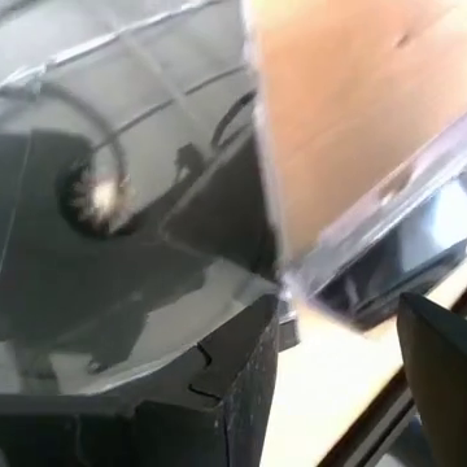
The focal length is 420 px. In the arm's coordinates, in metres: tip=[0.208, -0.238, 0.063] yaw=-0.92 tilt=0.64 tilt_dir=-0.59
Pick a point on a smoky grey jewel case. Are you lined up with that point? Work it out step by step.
Smoky grey jewel case: at (92, 195)
Spot straight below the gripper: (210, 263)
Error right in the image ≈ -0.042 m
Error up in the image ≈ 0.028 m
Image right, in the arm's axes = (cos(yaw), sin(yaw)) = (cos(-0.92), sin(-0.92)) = (0.606, -0.796)
Image up, in the arm's axes = (-sin(yaw), cos(yaw)) = (0.796, 0.606)
Move = error right × image right + error up × image up = -0.042 × (0.606, -0.796) + 0.028 × (0.796, 0.606) = (-0.003, 0.050) m
New position = tip + move = (0.208, -0.238) + (-0.003, 0.050) = (0.205, -0.188) m
Distance to move = √((-0.003)² + 0.050²) = 0.050 m
Lined up (within 0.02 m)? 0.050 ≥ 0.02, so no
